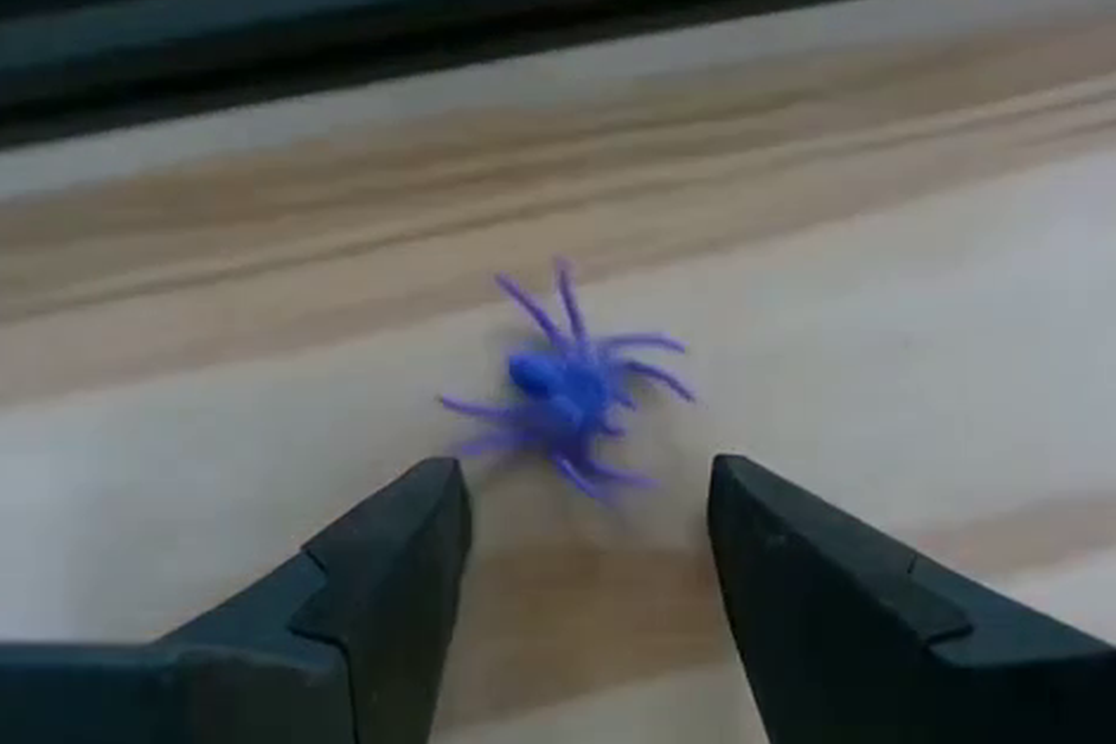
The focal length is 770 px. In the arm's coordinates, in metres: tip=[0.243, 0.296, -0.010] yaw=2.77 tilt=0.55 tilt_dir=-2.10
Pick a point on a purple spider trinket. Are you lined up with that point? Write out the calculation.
Purple spider trinket: pixel (569, 377)
Spot straight below the gripper: (593, 496)
Error right in the picture ≈ -0.003 m
Error up in the picture ≈ 0.017 m
Picture right, in the arm's axes = (cos(yaw), sin(yaw)) = (cos(2.77), sin(2.77)) = (-0.932, 0.363)
Picture up, in the arm's axes = (-sin(yaw), cos(yaw)) = (-0.363, -0.932)
Move = error right · picture right + error up · picture up = -0.003 · (-0.932, 0.363) + 0.017 · (-0.363, -0.932) = (-0.003, -0.017) m
New position = tip + move = (0.243, 0.296) + (-0.003, -0.017) = (0.240, 0.279) m
Distance to move = √((-0.003)² + (-0.017)²) = 0.017 m
Lined up (within 0.02 m)? 0.017 < 0.02, so yes
